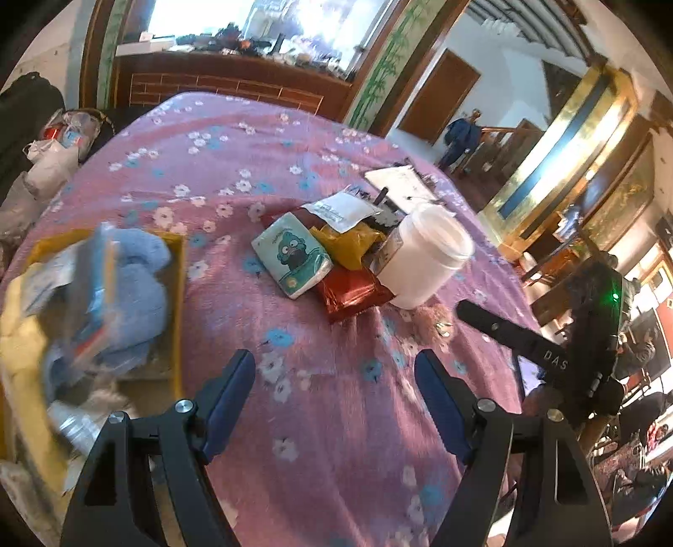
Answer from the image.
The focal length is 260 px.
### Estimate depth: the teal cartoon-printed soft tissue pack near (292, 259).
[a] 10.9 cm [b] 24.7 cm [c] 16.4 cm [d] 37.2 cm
b

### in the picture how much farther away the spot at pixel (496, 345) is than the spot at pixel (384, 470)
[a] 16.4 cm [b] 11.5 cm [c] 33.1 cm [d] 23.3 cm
a

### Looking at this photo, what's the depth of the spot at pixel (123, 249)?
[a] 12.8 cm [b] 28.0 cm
a

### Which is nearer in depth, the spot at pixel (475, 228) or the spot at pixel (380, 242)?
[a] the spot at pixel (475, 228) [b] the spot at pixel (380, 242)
b

